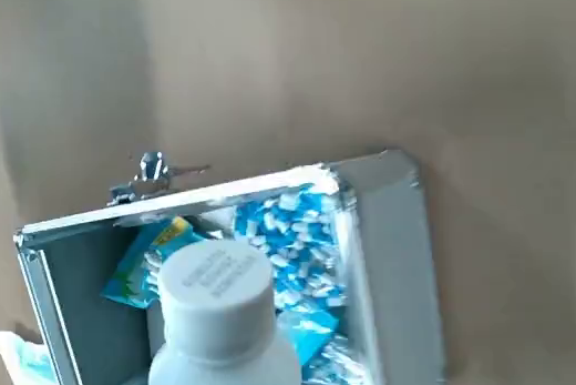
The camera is 273 mm above the table.
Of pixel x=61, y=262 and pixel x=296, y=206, pixel x=296, y=206 is lower.
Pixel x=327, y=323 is 27 mm above the table.
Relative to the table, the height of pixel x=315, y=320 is 29 mm.
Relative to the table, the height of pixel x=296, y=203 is 23 mm.
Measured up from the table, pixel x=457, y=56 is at 0 mm.
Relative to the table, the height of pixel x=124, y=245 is 37 mm.
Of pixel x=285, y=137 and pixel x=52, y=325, pixel x=285, y=137 is lower.
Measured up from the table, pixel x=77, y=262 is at 83 mm.
